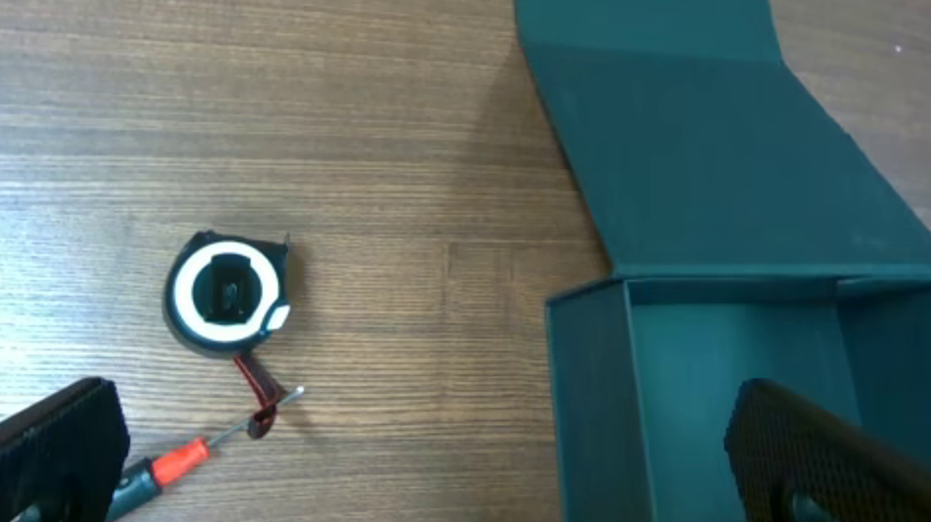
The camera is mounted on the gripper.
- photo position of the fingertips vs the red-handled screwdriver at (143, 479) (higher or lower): higher
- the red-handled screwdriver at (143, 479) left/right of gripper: left
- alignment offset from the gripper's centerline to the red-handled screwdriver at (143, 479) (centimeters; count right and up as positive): [-12.3, -16.3]
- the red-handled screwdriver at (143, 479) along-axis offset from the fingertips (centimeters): 11.8
